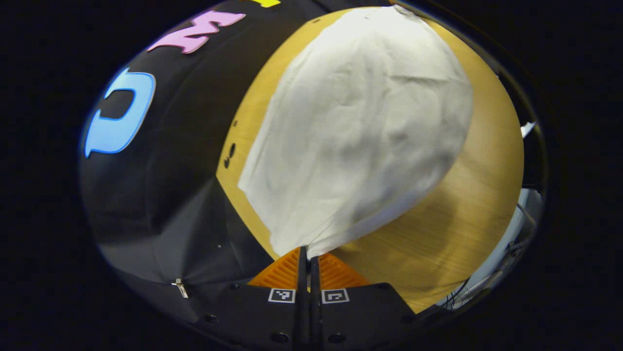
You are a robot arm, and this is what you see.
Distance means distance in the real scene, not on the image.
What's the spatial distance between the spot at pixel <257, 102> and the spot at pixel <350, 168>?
425 mm
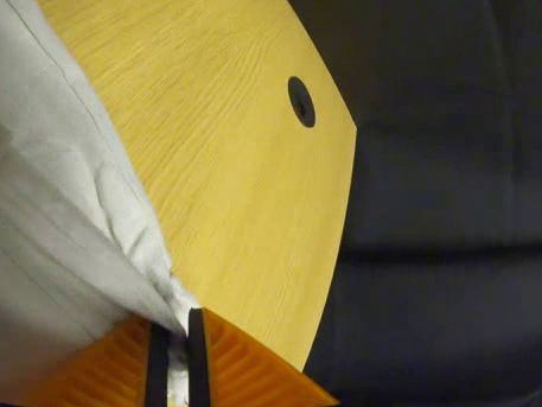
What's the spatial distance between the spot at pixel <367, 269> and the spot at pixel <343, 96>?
297 mm
